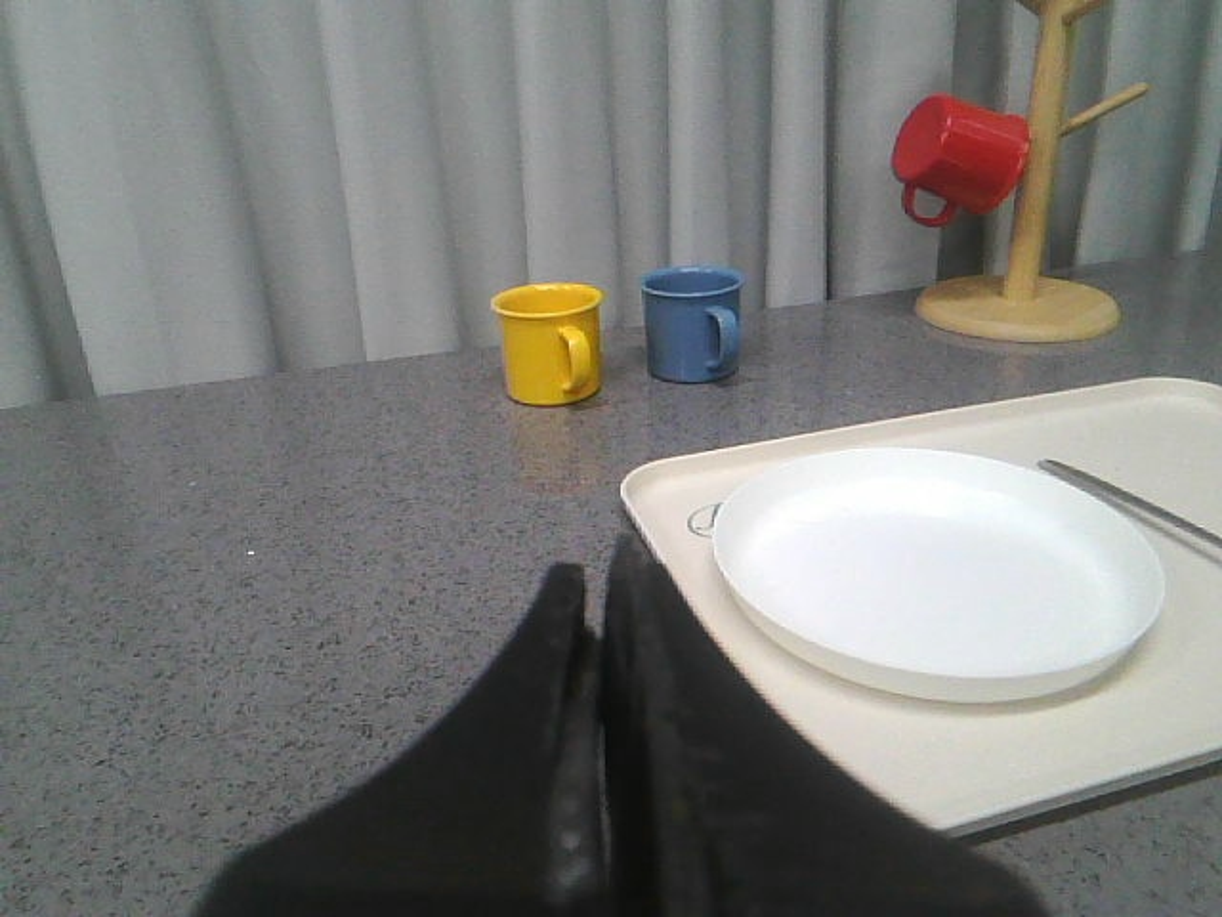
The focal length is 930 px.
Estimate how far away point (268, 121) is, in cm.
68.6
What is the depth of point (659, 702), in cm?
8.1
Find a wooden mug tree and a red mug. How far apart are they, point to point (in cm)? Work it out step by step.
Wooden mug tree: pixel (1016, 306), depth ≈ 75.1 cm
Red mug: pixel (961, 151), depth ≈ 67.1 cm
Offset in the image plane ≈ 12.5 cm
Depth offset = 75.1 − 67.1 = 8.0 cm
Total distance = √(offset in the image plane² + depth offset²) = √(12.5² + 8.0²) = 14.8 cm
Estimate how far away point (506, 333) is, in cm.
63.7
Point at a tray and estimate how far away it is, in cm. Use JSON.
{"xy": [982, 765], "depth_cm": 31.5}
